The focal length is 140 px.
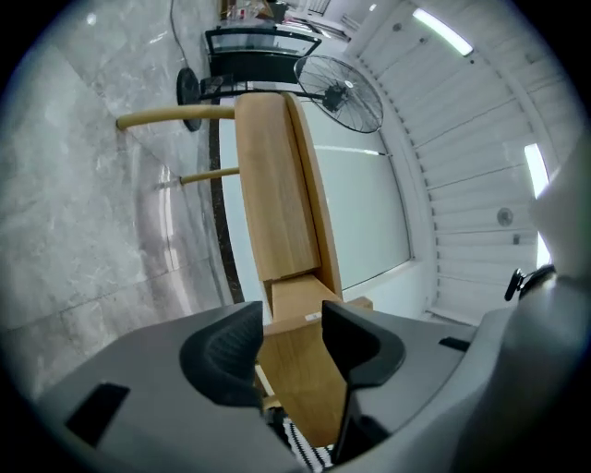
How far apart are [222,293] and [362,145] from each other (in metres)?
2.610

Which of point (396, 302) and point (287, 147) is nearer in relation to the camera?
point (287, 147)

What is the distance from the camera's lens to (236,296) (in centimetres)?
109.1

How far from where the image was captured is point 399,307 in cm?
161.8

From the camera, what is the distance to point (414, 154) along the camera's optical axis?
1844mm

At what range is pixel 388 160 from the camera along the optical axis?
2.041 meters

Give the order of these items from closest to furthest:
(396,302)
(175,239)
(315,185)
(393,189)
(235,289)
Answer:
(315,185), (175,239), (235,289), (396,302), (393,189)

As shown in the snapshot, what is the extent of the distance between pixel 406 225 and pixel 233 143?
2.761m

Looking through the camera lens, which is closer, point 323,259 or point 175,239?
point 323,259

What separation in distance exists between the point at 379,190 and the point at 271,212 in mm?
2187

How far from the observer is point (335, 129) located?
5.861 ft

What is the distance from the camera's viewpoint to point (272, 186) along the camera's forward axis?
0.243m

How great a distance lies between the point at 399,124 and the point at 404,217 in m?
1.753

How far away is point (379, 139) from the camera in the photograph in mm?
2041

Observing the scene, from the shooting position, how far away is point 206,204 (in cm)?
96.2

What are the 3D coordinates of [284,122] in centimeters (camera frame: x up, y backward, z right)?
(22.8, -24.7, -2.3)

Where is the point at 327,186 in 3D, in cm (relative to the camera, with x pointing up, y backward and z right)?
(57.0, -166.4, 38.9)

